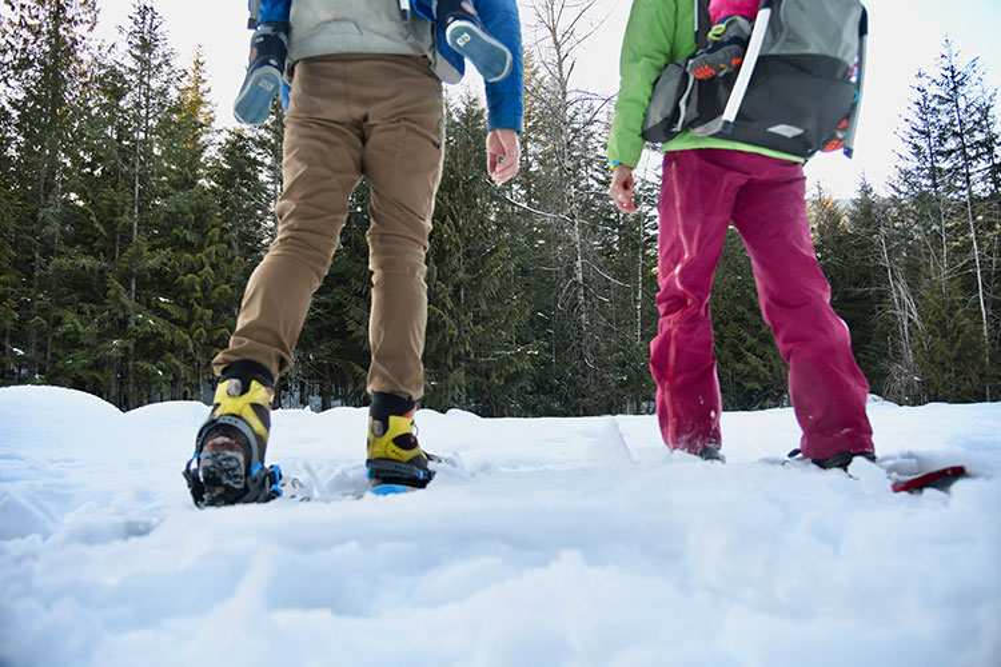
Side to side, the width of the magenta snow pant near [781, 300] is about 0.46 meters.
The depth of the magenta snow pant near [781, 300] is 1.57 meters.
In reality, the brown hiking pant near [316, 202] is 0.37 meters wide.
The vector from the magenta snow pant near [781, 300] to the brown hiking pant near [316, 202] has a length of 1.16 meters.
